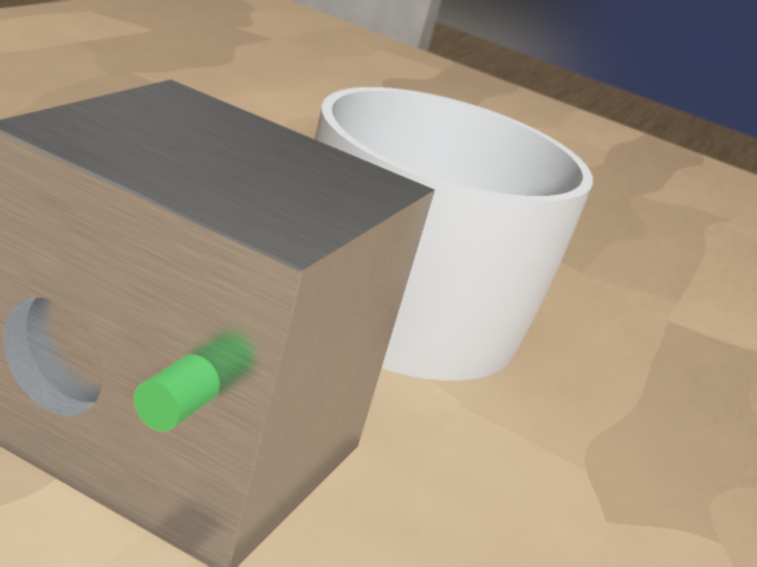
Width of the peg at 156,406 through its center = 1.1 cm
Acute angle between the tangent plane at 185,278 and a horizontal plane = 90 deg
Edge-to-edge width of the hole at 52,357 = 2.8 cm
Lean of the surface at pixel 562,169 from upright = 1 deg
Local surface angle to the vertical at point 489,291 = 4 deg
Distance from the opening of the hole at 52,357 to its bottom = 0.7 cm
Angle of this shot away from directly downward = 64 deg
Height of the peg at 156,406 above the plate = 1.4 cm
